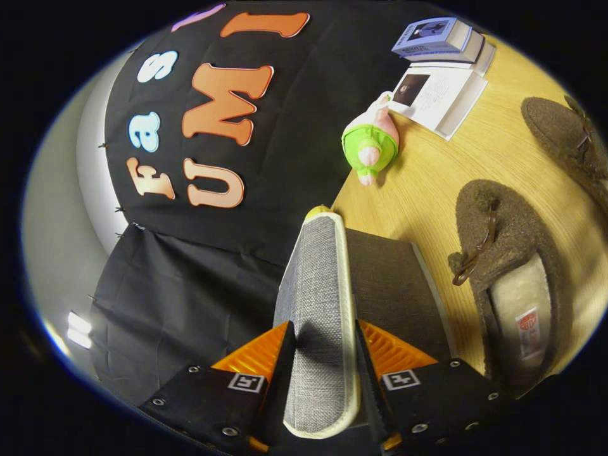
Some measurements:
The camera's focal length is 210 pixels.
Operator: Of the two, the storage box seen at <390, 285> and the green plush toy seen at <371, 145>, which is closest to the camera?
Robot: storage box
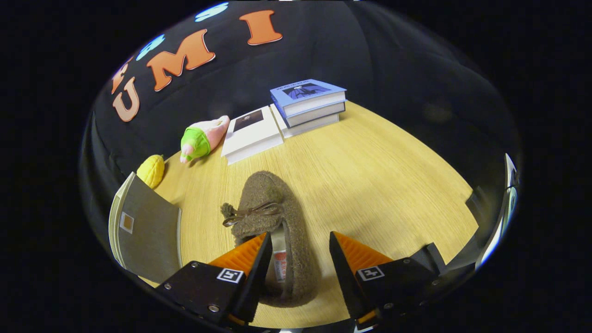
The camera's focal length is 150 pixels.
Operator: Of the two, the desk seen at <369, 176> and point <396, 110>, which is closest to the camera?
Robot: desk seen at <369, 176>
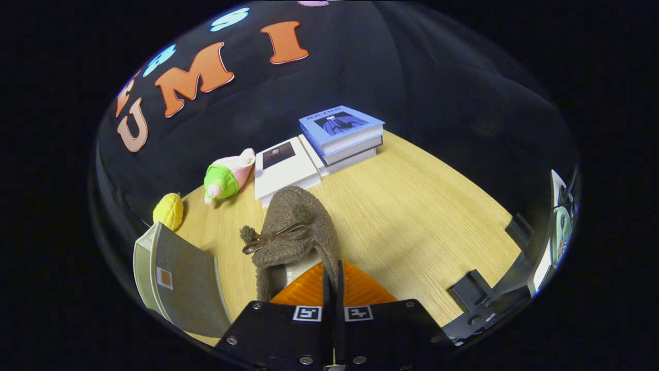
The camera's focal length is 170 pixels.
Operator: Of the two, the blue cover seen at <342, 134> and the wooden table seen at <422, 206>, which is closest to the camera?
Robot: wooden table
